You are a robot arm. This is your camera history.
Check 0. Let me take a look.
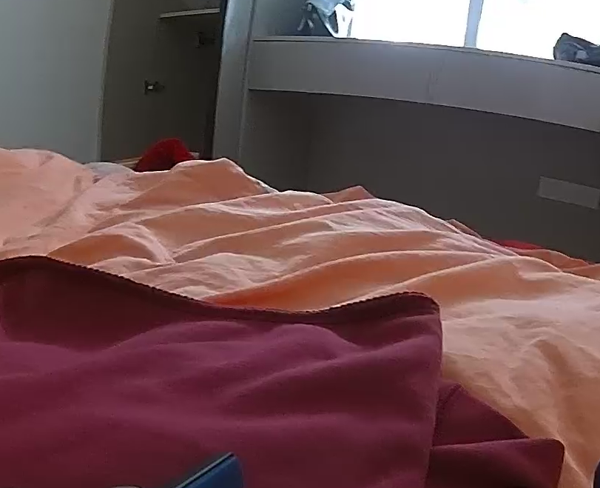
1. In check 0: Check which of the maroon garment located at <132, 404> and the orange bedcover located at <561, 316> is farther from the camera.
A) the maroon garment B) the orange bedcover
B
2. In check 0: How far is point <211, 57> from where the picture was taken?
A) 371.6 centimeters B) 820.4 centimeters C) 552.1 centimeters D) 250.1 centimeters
D
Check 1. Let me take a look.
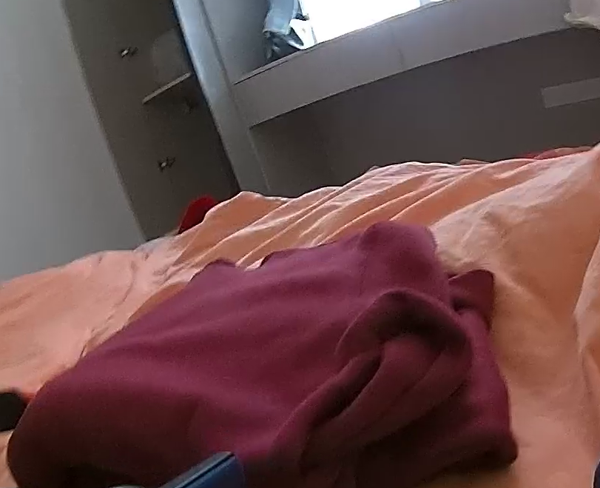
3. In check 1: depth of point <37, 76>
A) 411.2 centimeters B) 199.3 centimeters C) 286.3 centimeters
B
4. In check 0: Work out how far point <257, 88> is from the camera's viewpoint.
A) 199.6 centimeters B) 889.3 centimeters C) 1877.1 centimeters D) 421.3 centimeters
A
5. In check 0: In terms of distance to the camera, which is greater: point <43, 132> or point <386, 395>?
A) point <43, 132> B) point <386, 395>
A
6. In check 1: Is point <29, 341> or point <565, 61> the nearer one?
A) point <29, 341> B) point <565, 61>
A
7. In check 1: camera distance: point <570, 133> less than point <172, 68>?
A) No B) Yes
B
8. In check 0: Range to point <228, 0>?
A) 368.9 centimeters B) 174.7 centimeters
B
